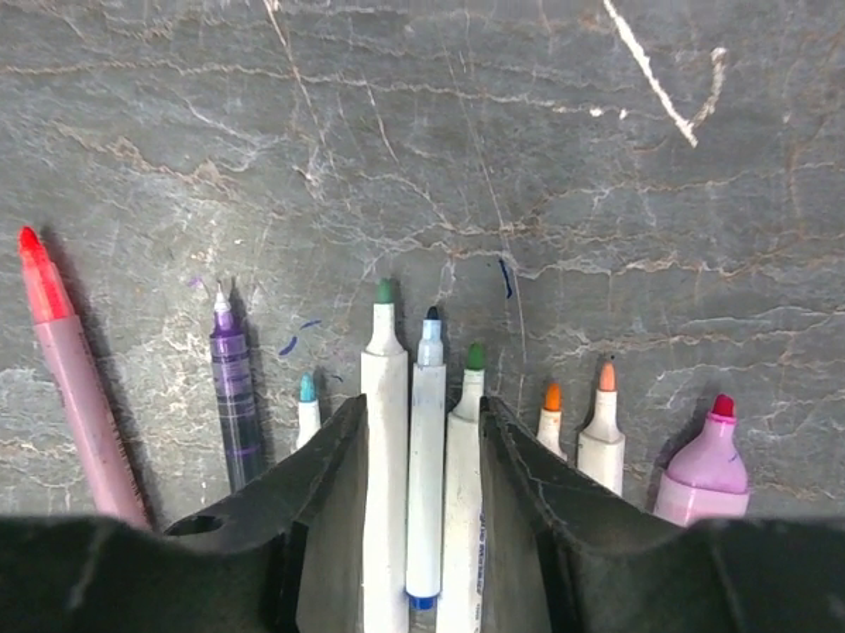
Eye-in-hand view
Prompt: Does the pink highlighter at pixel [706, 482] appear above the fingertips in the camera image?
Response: No.

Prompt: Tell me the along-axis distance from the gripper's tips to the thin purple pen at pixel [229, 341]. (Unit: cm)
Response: 2.4 centimetres.

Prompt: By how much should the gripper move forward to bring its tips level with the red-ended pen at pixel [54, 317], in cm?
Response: 2.7 centimetres.

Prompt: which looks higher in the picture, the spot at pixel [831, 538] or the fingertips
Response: The fingertips.

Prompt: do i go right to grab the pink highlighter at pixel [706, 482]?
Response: Yes.

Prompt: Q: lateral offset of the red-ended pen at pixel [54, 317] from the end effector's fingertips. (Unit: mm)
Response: Left by 100 millimetres.

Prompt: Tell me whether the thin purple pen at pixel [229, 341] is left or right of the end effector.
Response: Left.

